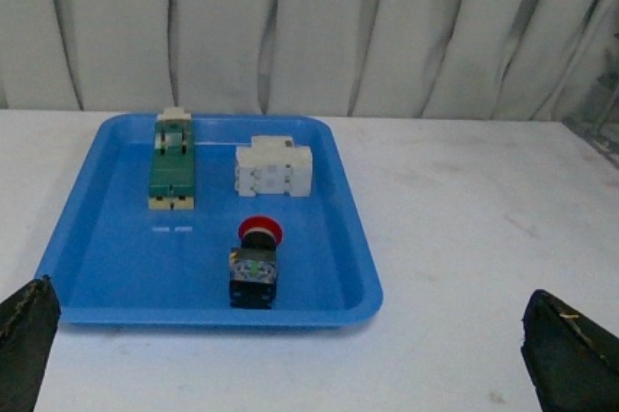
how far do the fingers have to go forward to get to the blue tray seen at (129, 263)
31.0 centimeters or so.
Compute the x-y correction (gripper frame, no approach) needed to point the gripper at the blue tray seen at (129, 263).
The gripper should go 9.4 centimeters to the left and 25.5 centimeters down.
